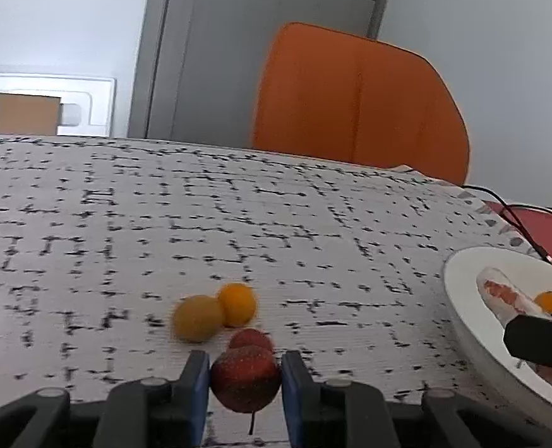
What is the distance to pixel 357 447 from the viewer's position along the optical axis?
7.3 cm

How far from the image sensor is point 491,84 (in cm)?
118.4

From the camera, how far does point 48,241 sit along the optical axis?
28.8 centimetres

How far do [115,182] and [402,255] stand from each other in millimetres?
256

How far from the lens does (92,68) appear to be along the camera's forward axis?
4.959 feet

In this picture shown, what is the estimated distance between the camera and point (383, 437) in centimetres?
7.6

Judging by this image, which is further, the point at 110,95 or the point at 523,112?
the point at 110,95

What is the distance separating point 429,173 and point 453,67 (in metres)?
0.65

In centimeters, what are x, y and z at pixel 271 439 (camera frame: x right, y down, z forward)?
(-0.1, 9.9, 20.0)

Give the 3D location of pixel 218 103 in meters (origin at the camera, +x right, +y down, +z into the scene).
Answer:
(-0.210, -0.451, 1.712)

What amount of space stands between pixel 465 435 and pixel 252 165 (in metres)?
0.44

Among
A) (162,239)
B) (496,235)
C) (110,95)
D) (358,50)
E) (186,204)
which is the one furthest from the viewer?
(110,95)

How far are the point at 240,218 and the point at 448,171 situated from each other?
2.051 feet

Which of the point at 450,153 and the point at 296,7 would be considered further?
the point at 296,7

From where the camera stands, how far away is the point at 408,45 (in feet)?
5.11

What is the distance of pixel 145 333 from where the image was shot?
241mm

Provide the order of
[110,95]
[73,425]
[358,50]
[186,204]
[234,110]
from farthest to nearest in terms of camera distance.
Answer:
[234,110]
[110,95]
[358,50]
[186,204]
[73,425]

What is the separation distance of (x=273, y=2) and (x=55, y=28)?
30.79 inches

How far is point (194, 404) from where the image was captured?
0.323ft

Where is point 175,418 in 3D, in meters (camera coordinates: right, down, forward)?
(-0.021, 0.041, 0.091)

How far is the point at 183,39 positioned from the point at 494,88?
3.423 ft

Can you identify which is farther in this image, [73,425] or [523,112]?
[523,112]

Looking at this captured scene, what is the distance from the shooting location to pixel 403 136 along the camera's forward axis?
88.5 cm
